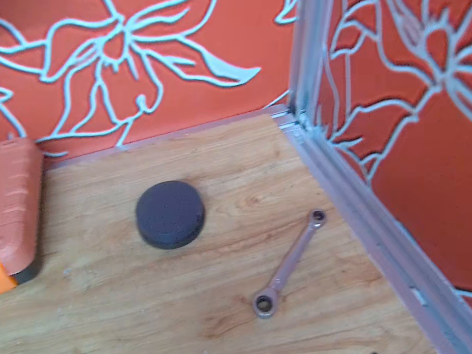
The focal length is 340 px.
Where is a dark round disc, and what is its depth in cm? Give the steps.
Position in the image: (169, 211)
Edges: (137, 219), (204, 210)
Size in pixels = √((204 - 137)² + (219 - 210)²) = 68 px
True size ≈ 7.8 cm
Distance from the camera = focal length × true size / size in pixels = 340 × 7.8 / 68 = 39.0 cm
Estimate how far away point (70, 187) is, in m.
0.465
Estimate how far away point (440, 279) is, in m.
0.358
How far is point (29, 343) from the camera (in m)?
0.324
